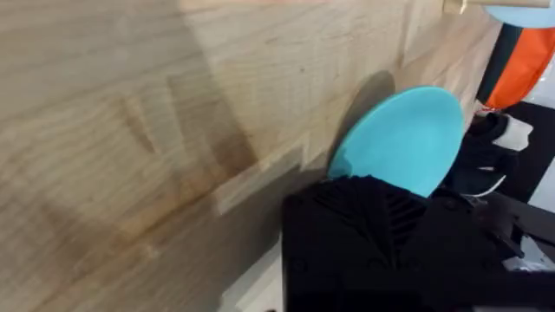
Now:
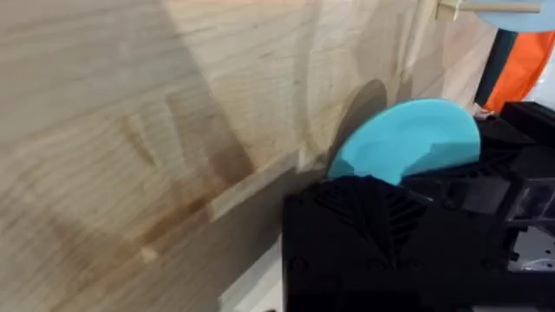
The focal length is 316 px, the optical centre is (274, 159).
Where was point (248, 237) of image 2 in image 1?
[249, 229]
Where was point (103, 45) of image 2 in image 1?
[100, 20]
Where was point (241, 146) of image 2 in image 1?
[244, 135]
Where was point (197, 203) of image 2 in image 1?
[197, 193]
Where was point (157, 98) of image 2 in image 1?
[157, 80]
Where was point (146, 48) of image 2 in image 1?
[147, 26]
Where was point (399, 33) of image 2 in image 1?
[406, 23]
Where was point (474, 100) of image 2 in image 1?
[476, 96]
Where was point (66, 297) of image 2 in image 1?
[59, 288]
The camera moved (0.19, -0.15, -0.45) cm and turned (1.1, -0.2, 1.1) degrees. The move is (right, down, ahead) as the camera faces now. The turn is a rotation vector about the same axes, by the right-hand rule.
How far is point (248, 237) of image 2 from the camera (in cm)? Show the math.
In image 1: (249, 229)
Lens distortion: small
Without the rotation = (249, 229) rotated by (-1.1, 0.2, -1.1) degrees = (251, 236)
Disparity in x = 251 − 248 = 3 px, too small to triangulate
Depth by eye ≈ 15.4 cm
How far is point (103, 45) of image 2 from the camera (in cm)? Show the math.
In image 1: (100, 20)
Lens distortion: small
Without the rotation = (100, 20) rotated by (-1.1, 0.2, -1.1) degrees = (100, 31)
Disparity in y = 31 − 45 = -14 px
Pixels from centre = 31 − 159 = -128 px
Depth = (focal length × move down − pixels from centre × move ahead) / disparity = (316 × (-0.15) − (-128) × (-0.45)) / (-14) = (-47.4 − 57.6) / (-14) = -105 / (-14) = 7.5 cm
